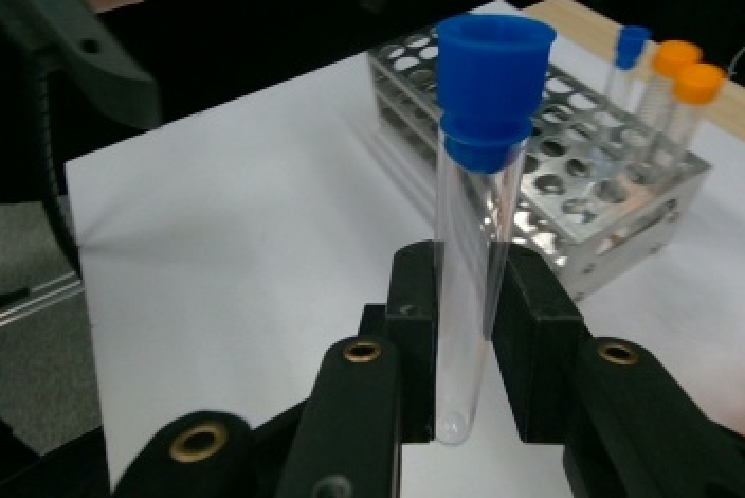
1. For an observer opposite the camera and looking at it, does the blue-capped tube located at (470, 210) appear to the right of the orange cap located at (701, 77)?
yes
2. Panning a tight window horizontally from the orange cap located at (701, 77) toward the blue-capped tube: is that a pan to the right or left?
left
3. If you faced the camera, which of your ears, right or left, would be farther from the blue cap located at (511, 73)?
right
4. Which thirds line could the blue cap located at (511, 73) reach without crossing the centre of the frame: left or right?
right
